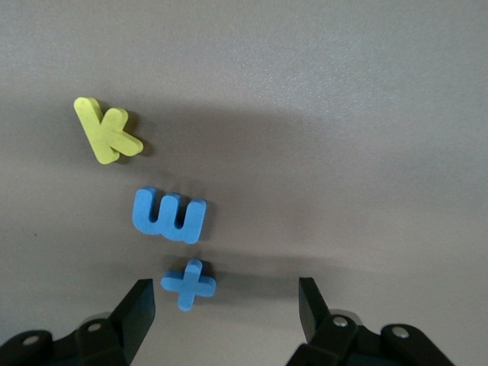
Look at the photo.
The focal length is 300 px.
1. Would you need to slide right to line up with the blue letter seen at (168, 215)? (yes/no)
no
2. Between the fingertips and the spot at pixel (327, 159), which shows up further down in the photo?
the fingertips
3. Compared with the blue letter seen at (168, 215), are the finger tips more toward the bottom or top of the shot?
bottom
